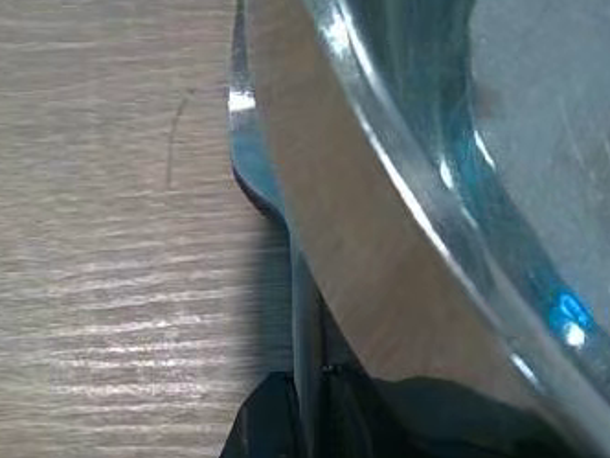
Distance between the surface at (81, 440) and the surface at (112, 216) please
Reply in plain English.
Roughly 1.4 inches in a straight line.
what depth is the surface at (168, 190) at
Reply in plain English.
The depth is 4.6 inches.
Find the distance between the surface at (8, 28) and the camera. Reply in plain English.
Around 5.0 inches.
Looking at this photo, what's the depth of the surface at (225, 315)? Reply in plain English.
Maybe 4.4 inches.
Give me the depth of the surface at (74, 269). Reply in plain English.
I'd estimate 4.4 inches.
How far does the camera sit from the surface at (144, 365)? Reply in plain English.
The depth is 4.2 inches.
